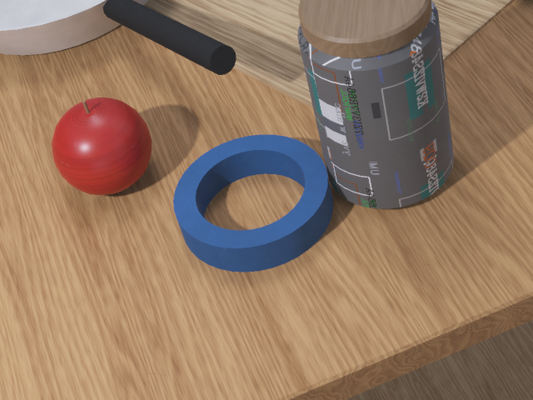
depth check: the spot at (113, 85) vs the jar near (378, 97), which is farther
the spot at (113, 85)
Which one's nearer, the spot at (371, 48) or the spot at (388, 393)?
the spot at (371, 48)
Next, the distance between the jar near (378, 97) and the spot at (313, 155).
approximately 104 millimeters
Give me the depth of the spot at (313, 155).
approximately 780 millimeters
